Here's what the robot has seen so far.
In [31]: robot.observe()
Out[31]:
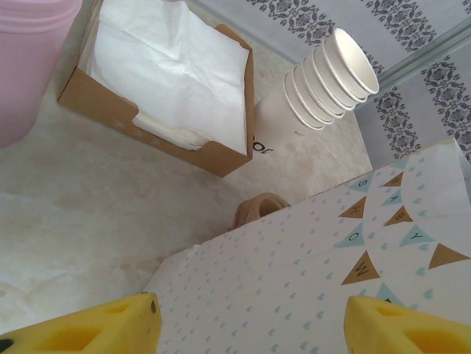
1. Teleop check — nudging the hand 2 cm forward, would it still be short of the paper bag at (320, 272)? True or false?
True.
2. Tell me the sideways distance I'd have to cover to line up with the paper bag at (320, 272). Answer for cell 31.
Right by 3.0 cm.
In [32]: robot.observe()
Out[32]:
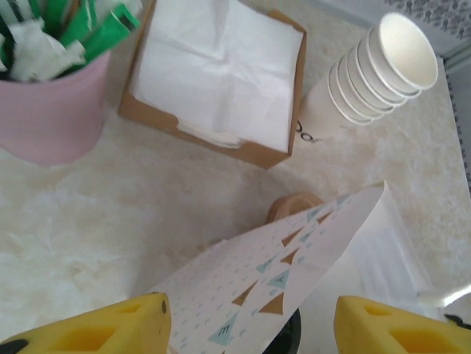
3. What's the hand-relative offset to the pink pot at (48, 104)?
Left by 14.1 cm, up by 3.4 cm, forward by 14.9 cm.
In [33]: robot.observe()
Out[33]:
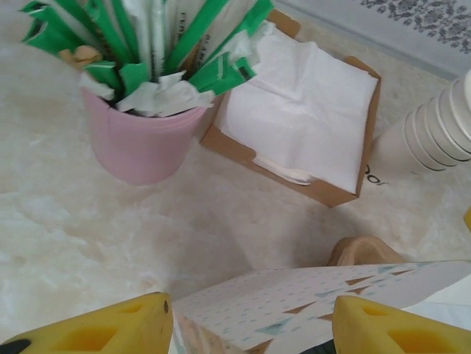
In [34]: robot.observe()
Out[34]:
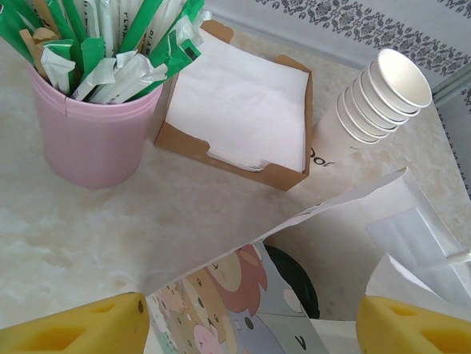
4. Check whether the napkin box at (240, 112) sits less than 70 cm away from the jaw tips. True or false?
True.
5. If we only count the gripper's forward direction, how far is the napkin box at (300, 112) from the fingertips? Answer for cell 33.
34.5 cm.
